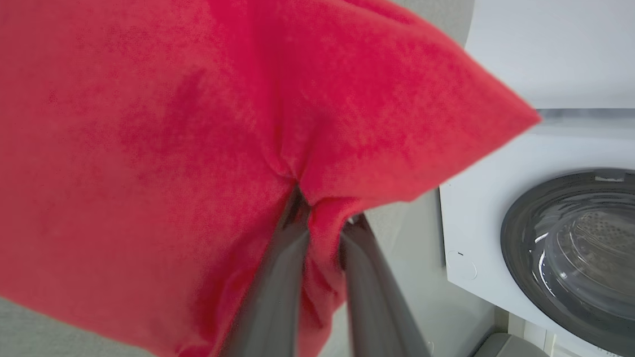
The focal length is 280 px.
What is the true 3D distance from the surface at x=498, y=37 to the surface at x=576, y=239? About 0.506 m.
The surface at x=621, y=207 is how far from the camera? About 0.549 m.
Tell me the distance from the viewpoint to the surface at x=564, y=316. About 0.697 m.
